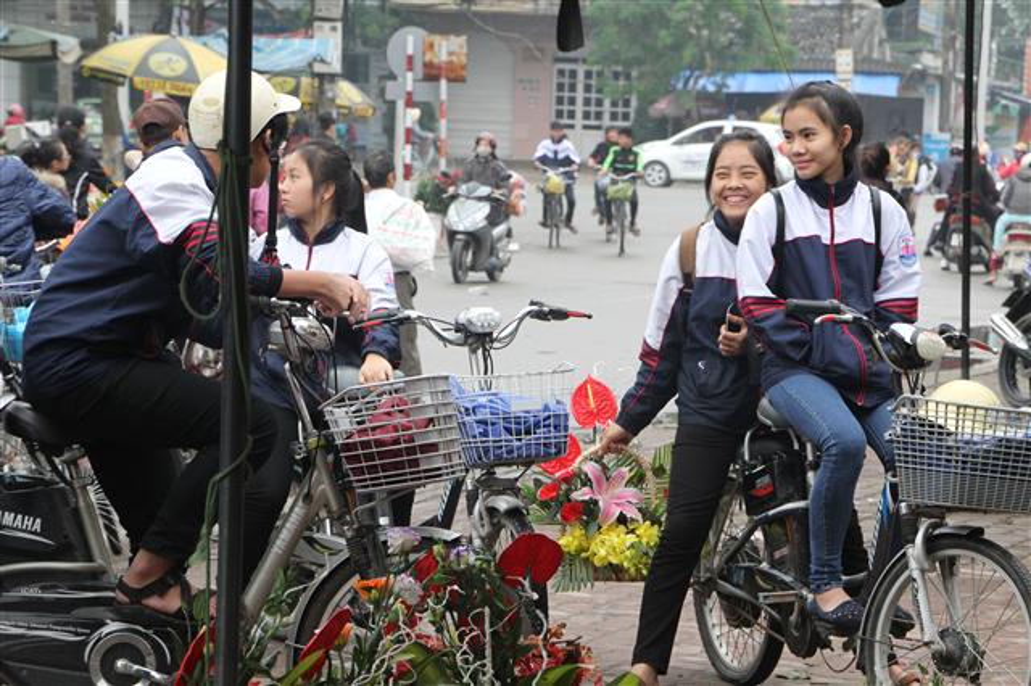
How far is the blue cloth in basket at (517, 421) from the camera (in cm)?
504.3
